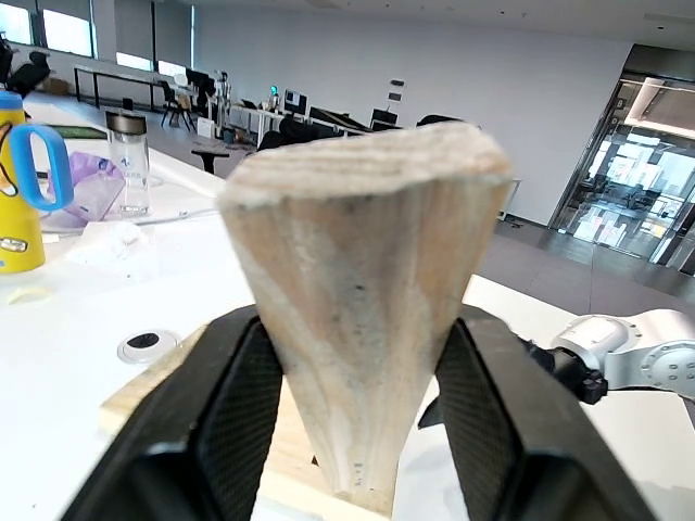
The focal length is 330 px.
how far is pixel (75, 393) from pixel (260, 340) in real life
Around 32.0 cm.
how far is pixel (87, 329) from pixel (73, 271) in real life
Around 15.2 cm.
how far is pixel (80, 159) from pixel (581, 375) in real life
Around 82.3 cm.
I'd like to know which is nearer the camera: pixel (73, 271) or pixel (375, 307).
Pixel (375, 307).
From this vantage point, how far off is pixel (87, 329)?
Around 36.1 cm.
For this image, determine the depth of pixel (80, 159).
Around 59.8 cm.
